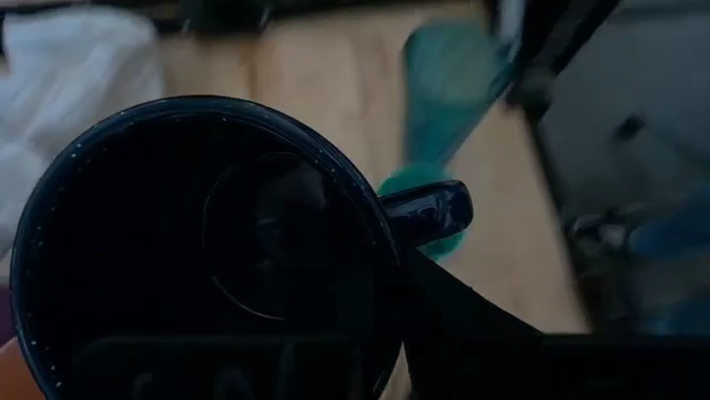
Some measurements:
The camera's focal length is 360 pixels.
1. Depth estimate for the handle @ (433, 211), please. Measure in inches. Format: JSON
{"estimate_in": 4.7}
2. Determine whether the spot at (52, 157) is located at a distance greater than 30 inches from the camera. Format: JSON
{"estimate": false}
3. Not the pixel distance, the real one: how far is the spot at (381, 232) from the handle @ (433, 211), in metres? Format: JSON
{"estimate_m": 0.034}
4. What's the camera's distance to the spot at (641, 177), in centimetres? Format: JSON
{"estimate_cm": 122.3}
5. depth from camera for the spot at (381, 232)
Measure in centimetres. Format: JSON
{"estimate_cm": 9.2}
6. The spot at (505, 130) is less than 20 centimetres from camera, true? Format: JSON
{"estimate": false}
